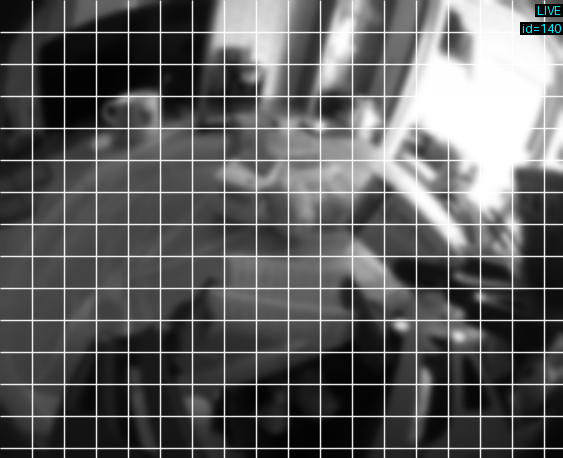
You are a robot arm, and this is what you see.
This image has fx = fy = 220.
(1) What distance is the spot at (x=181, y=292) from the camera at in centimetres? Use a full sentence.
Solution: The spot at (x=181, y=292) appears at a camera distance of 15.4 centimeters.
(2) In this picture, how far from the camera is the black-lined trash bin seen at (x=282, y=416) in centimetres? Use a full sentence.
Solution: From the viewpoint of this photo, the black-lined trash bin seen at (x=282, y=416) is 27.7 centimeters away.
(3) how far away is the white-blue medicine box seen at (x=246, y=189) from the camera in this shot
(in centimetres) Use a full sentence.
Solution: The white-blue medicine box seen at (x=246, y=189) lies at roughly 18.7 centimeters from the camera.
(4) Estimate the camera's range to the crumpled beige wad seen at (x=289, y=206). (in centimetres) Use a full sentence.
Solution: The crumpled beige wad seen at (x=289, y=206) lies at roughly 18.7 centimeters from the camera.
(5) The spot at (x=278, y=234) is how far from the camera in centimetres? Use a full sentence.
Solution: The spot at (x=278, y=234) appears at a camera distance of 21.8 centimeters.
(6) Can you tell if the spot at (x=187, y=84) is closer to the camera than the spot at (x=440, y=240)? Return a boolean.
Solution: false
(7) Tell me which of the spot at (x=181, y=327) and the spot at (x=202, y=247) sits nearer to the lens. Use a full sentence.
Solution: Comparing the spot at (x=181, y=327) and the spot at (x=202, y=247), the smaller distance from the camera belongs to the spot at (x=181, y=327).
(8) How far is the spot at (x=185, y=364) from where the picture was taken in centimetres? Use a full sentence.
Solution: The z-distance from the camera to the spot at (x=185, y=364) is 6.3 centimeters.
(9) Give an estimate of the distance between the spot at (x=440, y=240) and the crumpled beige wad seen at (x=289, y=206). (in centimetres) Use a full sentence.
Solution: Between the spot at (x=440, y=240) and the crumpled beige wad seen at (x=289, y=206), the distance is 12.6 centimeters.
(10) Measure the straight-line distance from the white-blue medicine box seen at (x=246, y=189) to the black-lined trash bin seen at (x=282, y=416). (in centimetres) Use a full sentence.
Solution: The white-blue medicine box seen at (x=246, y=189) and the black-lined trash bin seen at (x=282, y=416) are 37.7 centimeters apart.
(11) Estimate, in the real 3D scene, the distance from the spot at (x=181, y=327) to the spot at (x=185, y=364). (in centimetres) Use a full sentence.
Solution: The spot at (x=185, y=364) lies at a distance from the spot at (x=181, y=327) of about 1.5 centimeters.
